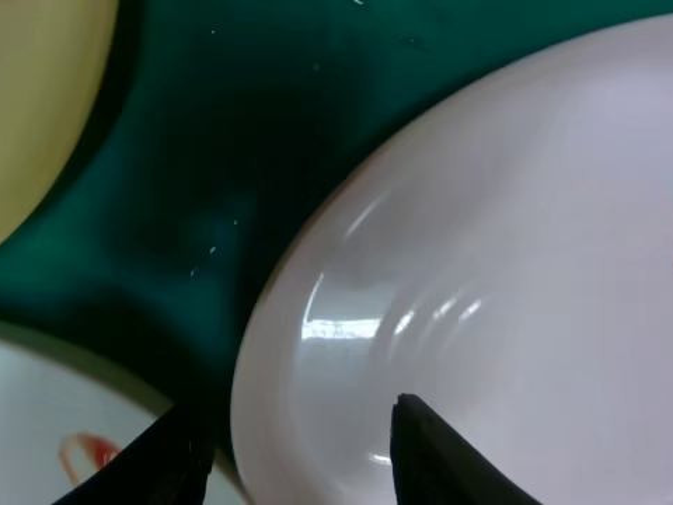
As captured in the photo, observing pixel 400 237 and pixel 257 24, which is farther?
pixel 400 237

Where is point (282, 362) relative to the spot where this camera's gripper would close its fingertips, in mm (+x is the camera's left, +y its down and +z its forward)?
(7, -4, 28)

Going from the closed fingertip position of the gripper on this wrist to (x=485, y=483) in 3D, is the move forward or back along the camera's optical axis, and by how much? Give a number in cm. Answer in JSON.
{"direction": "back", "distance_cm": 3.4}

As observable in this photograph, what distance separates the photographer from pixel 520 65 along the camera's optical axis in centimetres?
10.1

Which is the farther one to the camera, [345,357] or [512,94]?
[345,357]

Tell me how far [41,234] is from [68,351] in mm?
33

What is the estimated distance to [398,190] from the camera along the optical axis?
0.111 metres

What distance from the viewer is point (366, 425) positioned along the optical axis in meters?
0.137

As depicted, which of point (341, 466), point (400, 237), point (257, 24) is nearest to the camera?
point (257, 24)

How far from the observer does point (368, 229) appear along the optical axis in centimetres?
11.3

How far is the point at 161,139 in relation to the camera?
103mm

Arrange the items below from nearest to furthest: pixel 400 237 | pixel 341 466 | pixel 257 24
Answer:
pixel 257 24 → pixel 400 237 → pixel 341 466

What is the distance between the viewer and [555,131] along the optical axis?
10.9cm

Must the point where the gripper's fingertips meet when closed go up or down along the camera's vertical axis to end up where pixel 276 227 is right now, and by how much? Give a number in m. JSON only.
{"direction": "up", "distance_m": 0.040}

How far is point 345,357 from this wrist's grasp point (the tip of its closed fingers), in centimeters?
3.4

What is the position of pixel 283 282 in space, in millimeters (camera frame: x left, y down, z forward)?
(14, 8, 115)

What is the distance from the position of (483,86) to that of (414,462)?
0.079 m

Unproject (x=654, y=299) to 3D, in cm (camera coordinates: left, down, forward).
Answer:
(-8.7, 1.3, 13.1)

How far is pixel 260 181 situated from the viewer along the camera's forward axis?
109 millimetres

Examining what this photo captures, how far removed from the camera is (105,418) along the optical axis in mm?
123

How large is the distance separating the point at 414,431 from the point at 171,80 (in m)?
0.087

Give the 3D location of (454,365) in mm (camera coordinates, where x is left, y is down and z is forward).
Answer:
(-34, 33, 134)

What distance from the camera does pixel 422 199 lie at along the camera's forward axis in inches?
4.42

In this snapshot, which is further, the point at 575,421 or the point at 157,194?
the point at 575,421

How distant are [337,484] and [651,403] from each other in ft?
0.331

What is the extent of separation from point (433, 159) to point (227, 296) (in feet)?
0.206

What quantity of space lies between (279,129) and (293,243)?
1.10 inches
